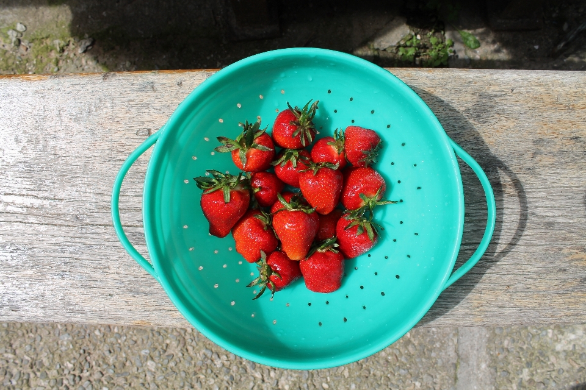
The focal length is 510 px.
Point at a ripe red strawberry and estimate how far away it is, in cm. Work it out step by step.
Position in the image: (223, 200)
Edge pixels: (223, 173), (223, 236)
Size in pixels = 236 − 173 = 63 px
Physical size ≈ 4.9 cm
Distance from the camera = focal length × physical size ÷ size in pixels = 510 × 4.9 ÷ 63 = 39.7 cm
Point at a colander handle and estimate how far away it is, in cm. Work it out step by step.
Position in the image: (489, 215)
Edge pixels: (467, 271), (477, 163)
Size in pixels = √((477 − 467)² + (271 − 163)²) = 108 px
Physical size ≈ 8.1 cm
Distance from the camera = focal length × physical size ÷ size in pixels = 510 × 8.1 ÷ 108 = 38.2 cm
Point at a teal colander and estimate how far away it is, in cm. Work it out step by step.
Position in the image: (368, 277)
Edge pixels: (115, 207), (493, 216)
Size in pixels = √((493 − 115)² + (216 − 207)²) = 378 px
Physical size ≈ 30.6 cm
Distance from the camera = focal length × physical size ÷ size in pixels = 510 × 30.6 ÷ 378 = 41.3 cm
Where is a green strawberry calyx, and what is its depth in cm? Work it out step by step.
Position in the image: (243, 141)
Edge pixels: (216, 151), (267, 127)
Size in pixels = √((267 − 216)² + (151 − 127)²) = 56 px
Physical size ≈ 4.3 cm
Distance from the camera = focal length × physical size ÷ size in pixels = 510 × 4.3 ÷ 56 = 39.2 cm
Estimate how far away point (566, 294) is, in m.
0.441
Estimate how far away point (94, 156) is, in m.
0.435
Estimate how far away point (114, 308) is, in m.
0.441
